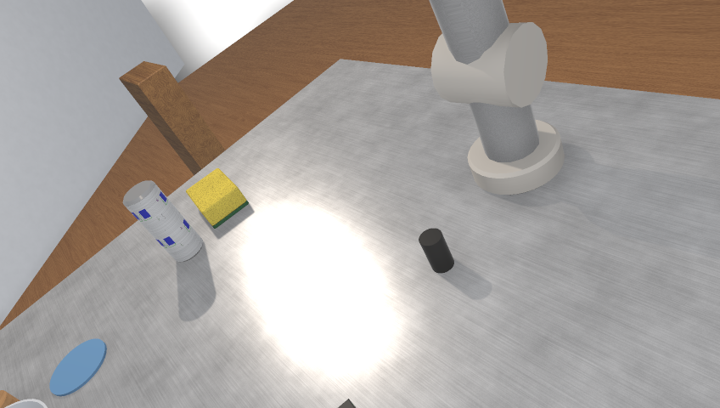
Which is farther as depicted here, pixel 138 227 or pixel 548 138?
pixel 138 227

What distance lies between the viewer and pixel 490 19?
0.518 m

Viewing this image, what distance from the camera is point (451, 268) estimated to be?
1.930 feet

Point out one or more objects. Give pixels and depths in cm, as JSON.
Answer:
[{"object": "coaster", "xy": [78, 367], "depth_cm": 72.9}, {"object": "can", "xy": [163, 221], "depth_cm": 77.3}, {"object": "cylinder", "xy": [436, 250], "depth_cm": 56.6}, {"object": "sponge", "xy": [216, 197], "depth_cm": 85.5}]

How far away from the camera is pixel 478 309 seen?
53.4cm

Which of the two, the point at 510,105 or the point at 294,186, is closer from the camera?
the point at 510,105

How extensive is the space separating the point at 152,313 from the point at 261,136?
16.85 inches

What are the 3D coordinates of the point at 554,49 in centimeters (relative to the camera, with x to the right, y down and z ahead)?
(97.8, -77.7, 262.2)

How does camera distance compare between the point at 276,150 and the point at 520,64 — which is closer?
the point at 520,64

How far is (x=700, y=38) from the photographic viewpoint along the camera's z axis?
2.211 meters

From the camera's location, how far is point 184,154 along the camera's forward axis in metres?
2.452

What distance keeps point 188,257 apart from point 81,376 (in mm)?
216

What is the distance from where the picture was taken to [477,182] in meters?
0.662

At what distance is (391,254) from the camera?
2.117ft

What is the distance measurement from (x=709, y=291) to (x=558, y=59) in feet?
7.652

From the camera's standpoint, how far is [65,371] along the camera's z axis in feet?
2.407

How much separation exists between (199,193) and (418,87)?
42.7cm

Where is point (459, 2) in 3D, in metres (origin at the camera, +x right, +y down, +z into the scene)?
(0.096, -0.194, 0.502)
